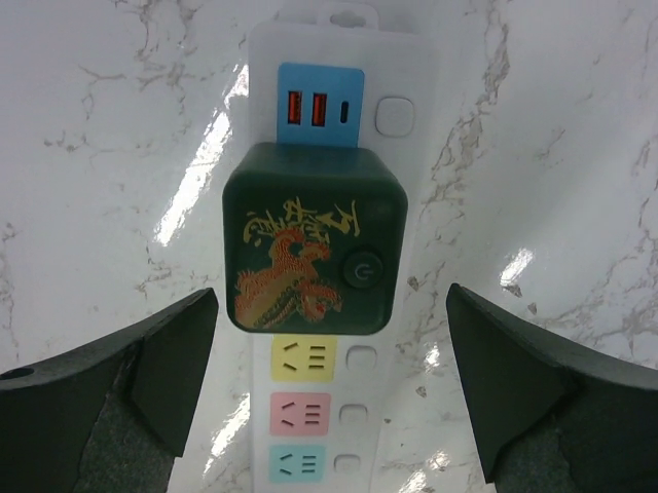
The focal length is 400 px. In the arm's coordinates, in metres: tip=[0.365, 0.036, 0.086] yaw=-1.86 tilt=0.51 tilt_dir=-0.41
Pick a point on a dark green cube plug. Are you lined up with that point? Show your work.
Dark green cube plug: pixel (314, 241)
Spot straight below the gripper: (330, 298)
Gap right in the picture ≈ -0.005 m
Gap up in the picture ≈ 0.028 m
Picture right, in the arm's axes = (cos(yaw), sin(yaw)) = (cos(-1.86), sin(-1.86)) = (-0.285, -0.958)
Picture up, in the arm's axes = (-sin(yaw), cos(yaw)) = (0.958, -0.285)
Move = gap right × picture right + gap up × picture up = -0.005 × (-0.285, -0.958) + 0.028 × (0.958, -0.285) = (0.028, -0.003) m
Target = tip + move = (0.365, 0.036) + (0.028, -0.003) = (0.393, 0.033) m
Length of the move = √(0.028² + (-0.003)²) = 0.028 m
Lined up (within 0.02 m)? 0.028 ≥ 0.02, so no
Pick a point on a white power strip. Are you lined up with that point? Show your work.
White power strip: pixel (329, 62)
Spot straight below the gripper: (330, 298)
Gap right in the picture ≈ 0.003 m
Gap up in the picture ≈ 0.082 m
Picture right, in the arm's axes = (cos(yaw), sin(yaw)) = (cos(-1.86), sin(-1.86)) = (-0.285, -0.958)
Picture up, in the arm's axes = (-sin(yaw), cos(yaw)) = (0.958, -0.285)
Move = gap right × picture right + gap up × picture up = 0.003 × (-0.285, -0.958) + 0.082 × (0.958, -0.285) = (0.078, -0.026) m
Target = tip + move = (0.365, 0.036) + (0.078, -0.026) = (0.443, 0.010) m
Length of the move = √(0.078² + (-0.026)²) = 0.082 m
Lined up (within 0.02 m)? 0.082 ≥ 0.02, so no
